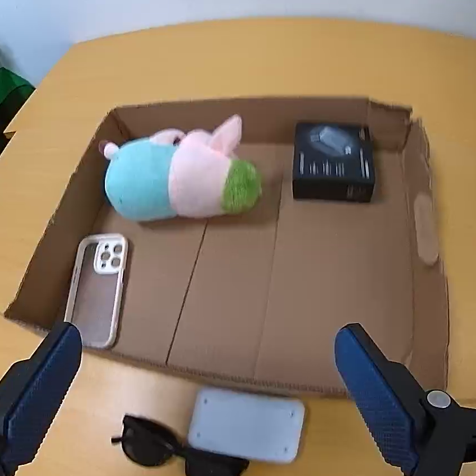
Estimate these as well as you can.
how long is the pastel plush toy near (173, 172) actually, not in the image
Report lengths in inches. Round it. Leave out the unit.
7
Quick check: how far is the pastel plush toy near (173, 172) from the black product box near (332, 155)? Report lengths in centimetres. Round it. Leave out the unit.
19
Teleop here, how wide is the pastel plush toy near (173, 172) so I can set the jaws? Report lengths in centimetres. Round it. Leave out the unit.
11
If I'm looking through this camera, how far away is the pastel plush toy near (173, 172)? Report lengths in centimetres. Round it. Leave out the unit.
38
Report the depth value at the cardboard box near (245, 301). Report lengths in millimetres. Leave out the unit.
372
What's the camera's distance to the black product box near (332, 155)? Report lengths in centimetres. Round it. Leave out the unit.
39
